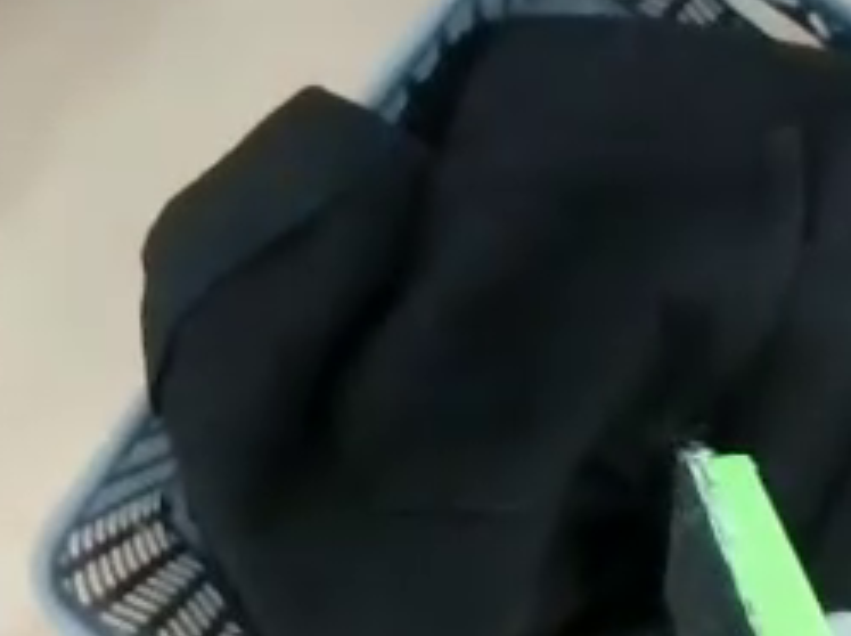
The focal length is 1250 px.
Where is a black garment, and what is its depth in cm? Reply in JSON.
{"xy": [442, 336], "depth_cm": 32.5}
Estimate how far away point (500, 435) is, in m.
0.304
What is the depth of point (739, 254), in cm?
30.3
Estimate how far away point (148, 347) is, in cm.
33.5
